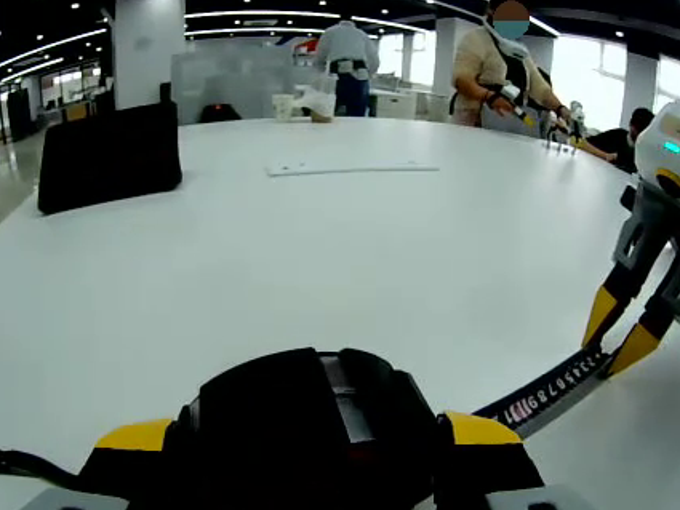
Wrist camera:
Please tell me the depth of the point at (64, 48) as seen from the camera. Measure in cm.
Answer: roughly 338.6 centimetres
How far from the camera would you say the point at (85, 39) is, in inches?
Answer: roughly 135.3 inches
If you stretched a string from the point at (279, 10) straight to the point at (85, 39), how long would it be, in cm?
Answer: roughly 341.3 centimetres
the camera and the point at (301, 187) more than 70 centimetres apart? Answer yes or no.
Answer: no
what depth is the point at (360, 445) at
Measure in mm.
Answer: roughly 71 millimetres
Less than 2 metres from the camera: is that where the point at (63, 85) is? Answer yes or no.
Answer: no
